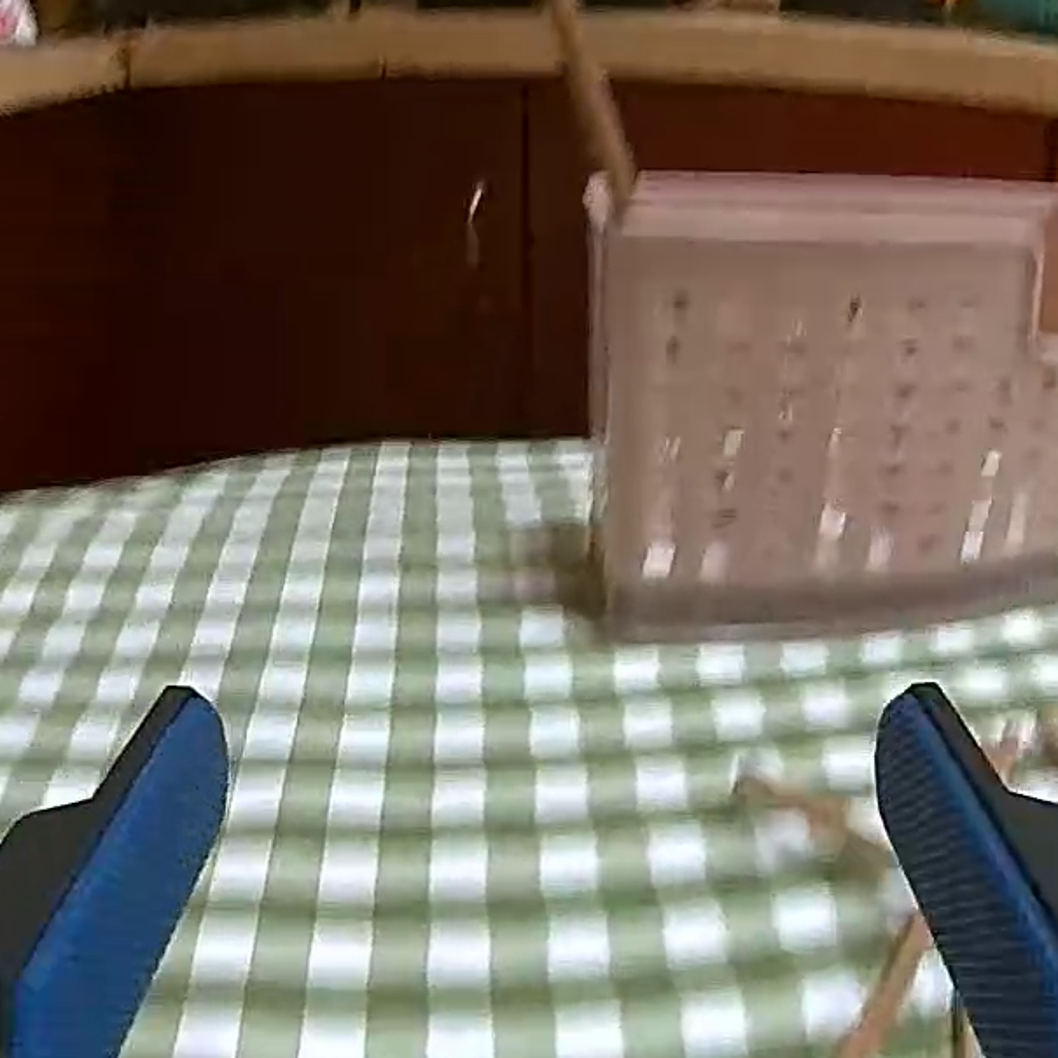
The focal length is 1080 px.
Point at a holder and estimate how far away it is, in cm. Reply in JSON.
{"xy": [845, 422], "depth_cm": 33.1}
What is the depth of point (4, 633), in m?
0.36
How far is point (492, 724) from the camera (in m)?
0.32
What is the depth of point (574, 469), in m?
0.50
